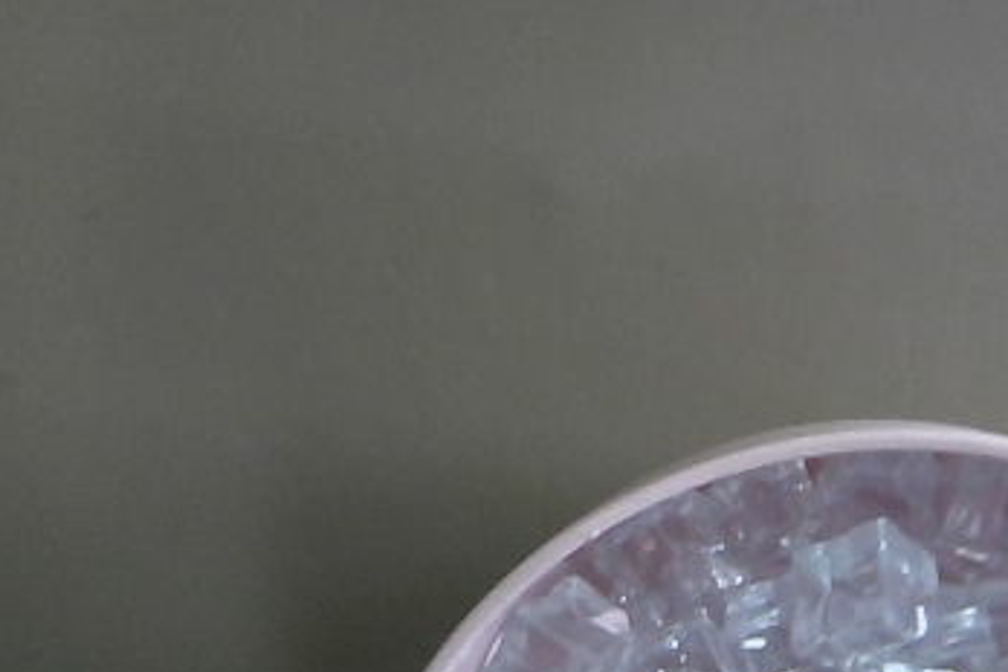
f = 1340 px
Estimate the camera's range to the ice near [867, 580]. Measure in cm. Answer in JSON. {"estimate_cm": 26.3}
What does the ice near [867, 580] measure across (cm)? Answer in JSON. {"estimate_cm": 3.0}
